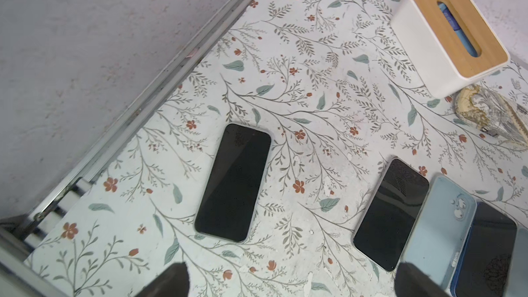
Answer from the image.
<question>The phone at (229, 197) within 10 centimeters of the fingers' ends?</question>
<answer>no</answer>
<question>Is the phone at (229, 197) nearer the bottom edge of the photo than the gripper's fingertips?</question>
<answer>No.</answer>
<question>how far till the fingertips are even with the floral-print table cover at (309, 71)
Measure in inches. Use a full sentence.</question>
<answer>The along-axis distance from the fingertips to the floral-print table cover at (309, 71) works out to 13.0 inches.</answer>
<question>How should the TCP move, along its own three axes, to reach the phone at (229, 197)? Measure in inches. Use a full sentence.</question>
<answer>Move the gripper 3.4 inches left, 4.0 inches down and 6.9 inches forward.</answer>
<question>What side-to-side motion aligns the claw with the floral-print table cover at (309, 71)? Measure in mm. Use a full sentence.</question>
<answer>The lateral shift required before the jaws line up with the floral-print table cover at (309, 71) is 24 millimeters right.</answer>
